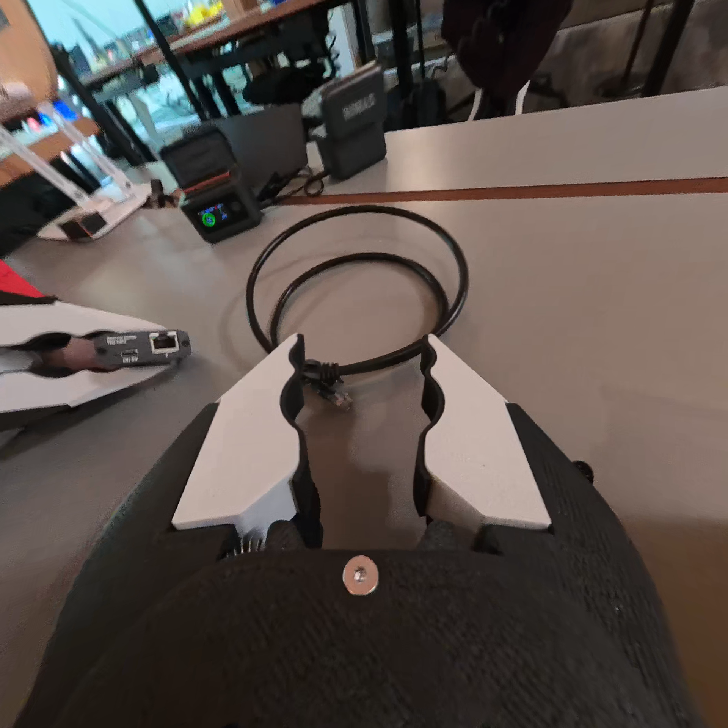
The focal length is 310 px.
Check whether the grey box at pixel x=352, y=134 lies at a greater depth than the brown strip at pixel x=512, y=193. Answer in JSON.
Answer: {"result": true}
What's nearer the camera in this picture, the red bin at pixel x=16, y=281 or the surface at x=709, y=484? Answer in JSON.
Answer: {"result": "surface at x=709, y=484"}
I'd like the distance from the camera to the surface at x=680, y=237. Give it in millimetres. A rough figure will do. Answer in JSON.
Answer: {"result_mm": 198}
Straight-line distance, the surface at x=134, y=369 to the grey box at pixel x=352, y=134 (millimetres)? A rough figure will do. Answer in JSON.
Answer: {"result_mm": 323}
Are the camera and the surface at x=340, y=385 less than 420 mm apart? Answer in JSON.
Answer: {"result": true}
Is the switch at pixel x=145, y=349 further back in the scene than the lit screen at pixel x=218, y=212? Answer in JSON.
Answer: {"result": false}
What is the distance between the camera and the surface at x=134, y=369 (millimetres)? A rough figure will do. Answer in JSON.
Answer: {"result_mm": 224}
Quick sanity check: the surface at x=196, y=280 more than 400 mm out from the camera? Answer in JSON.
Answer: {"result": false}
